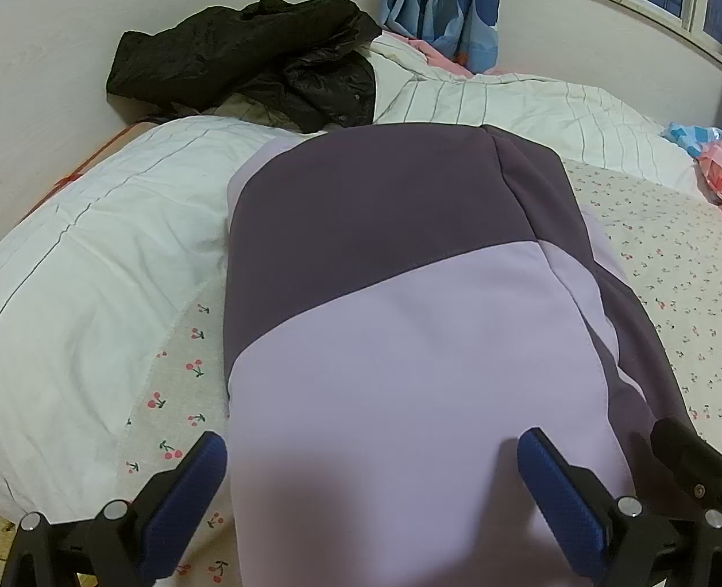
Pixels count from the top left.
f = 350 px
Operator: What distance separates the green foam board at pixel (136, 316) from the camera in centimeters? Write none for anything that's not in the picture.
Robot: none
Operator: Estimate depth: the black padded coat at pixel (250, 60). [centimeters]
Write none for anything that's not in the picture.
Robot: 45.2 cm
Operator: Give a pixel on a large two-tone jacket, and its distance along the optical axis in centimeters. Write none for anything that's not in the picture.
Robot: (399, 353), 12.9 cm
